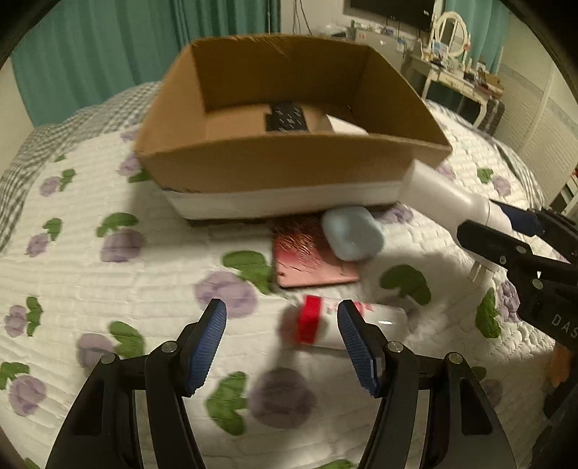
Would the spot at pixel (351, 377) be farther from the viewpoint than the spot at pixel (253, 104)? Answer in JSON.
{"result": false}
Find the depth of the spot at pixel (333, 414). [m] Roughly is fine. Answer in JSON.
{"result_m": 0.12}
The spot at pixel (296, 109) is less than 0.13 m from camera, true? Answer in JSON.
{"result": false}
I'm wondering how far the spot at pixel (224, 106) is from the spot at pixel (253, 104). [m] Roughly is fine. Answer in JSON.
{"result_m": 0.04}
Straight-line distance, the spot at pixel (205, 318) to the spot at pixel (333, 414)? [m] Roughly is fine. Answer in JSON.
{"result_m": 0.11}
